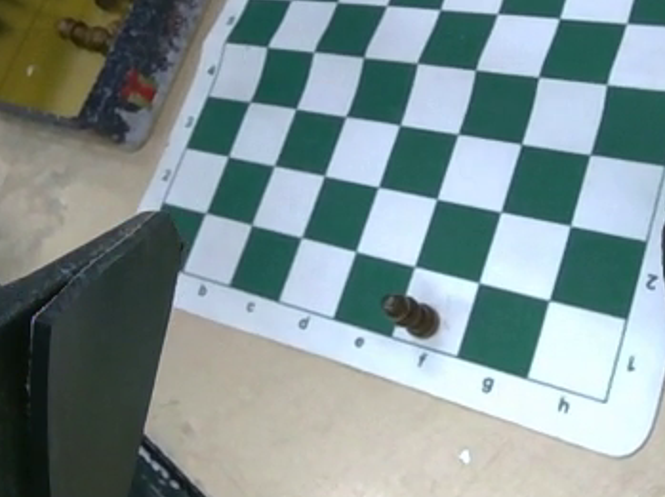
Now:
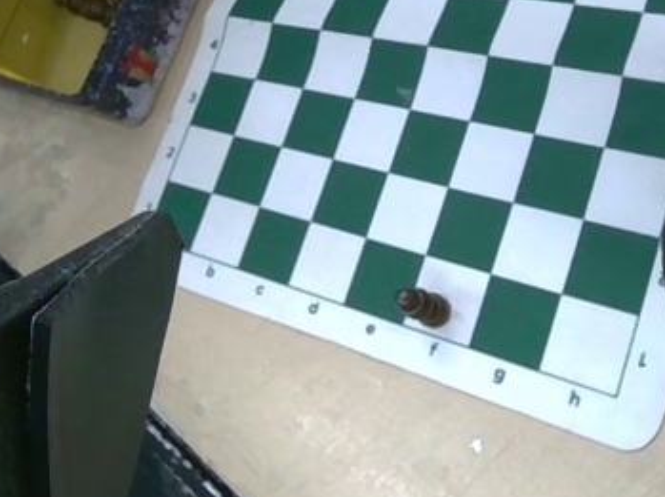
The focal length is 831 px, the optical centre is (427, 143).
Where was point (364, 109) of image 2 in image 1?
[356, 127]
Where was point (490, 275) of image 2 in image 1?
[479, 284]
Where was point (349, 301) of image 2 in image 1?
[339, 315]
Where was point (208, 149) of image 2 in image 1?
[203, 171]
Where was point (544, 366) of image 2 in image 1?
[532, 373]
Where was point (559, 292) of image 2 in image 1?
[547, 299]
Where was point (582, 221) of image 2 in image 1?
[569, 228]
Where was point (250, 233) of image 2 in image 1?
[243, 251]
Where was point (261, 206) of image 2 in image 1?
[254, 225]
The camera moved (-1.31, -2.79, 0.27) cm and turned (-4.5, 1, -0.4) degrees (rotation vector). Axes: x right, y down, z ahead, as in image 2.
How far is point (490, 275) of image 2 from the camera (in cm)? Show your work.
Match in image 1: (479, 284)
Lens distortion: small
Without the rotation = (479, 284) rotated by (4.5, -1, 0.4) degrees = (463, 218)
Disparity in y = 218 - 275 = -57 px
Pixels from centre = 218 - 143 = 75 px
Depth = (focal length * move down - pixels from centre * move ahead) / disparity = (831 * (-2.79) - 75 * 0.27) / (-57) = (-2318.49 - 20.25) / (-57) = -2338.74 / (-57) = 41.0 cm
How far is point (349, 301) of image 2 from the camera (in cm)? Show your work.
Match in image 1: (339, 315)
Lens distortion: small
Without the rotation = (339, 315) rotated by (4.5, -1, 0.4) degrees = (325, 248)
Disparity in y = 248 - 301 = -53 px
Pixels from centre = 248 - 143 = 105 px
Depth = (focal length * move down - pixels from centre * move ahead) / disparity = (831 * (-2.79) - 105 * 0.27) / (-53) = (-2318.49 - 28.35) / (-53) = -2346.84 / (-53) = 44.3 cm
